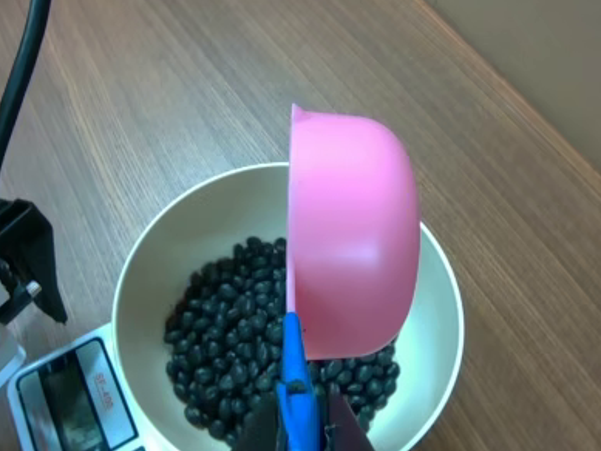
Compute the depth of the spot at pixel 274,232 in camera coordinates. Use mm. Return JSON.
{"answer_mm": 315}
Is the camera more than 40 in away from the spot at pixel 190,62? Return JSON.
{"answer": false}
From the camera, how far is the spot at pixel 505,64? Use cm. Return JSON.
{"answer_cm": 48.1}
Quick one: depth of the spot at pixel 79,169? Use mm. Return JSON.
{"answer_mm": 400}
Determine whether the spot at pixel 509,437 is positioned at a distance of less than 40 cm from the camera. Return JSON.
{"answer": true}
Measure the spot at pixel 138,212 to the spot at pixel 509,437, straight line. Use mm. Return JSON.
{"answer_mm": 301}
